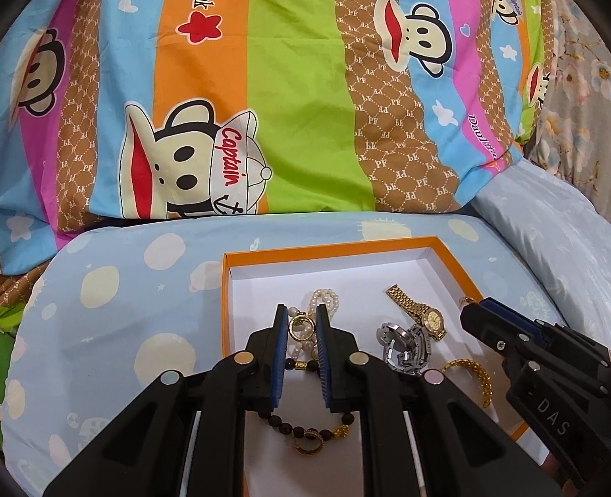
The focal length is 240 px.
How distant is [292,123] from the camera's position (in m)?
0.291

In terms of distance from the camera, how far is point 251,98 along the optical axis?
0.273 metres

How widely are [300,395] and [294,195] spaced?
242 millimetres

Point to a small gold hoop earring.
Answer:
(300,327)

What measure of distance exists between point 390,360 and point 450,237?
199 mm

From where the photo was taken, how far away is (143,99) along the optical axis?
0.703 feet

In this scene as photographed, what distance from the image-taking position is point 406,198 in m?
0.308

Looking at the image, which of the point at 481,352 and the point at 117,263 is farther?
the point at 117,263

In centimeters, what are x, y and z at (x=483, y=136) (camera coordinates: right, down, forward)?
(39.6, -24.6, 39.4)

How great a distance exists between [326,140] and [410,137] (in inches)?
5.90

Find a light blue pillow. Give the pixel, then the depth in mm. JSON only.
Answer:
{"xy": [114, 307], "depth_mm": 163}

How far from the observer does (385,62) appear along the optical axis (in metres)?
0.317

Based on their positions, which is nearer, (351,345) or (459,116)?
(351,345)

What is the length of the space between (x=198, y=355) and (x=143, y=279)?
0.321 feet

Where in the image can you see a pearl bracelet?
[321,298]

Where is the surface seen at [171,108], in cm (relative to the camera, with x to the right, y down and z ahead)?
(-16.9, -17.7, 23.9)

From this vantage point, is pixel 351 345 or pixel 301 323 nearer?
pixel 351 345

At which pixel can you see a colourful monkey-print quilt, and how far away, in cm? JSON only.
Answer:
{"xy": [293, 109], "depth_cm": 28.6}

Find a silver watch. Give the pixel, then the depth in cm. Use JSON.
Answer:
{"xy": [404, 343], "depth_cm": 15.3}

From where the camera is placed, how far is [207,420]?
1.84 inches

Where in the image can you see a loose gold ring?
(309, 447)

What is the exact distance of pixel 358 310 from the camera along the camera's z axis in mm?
191

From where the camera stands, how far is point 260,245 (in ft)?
0.777
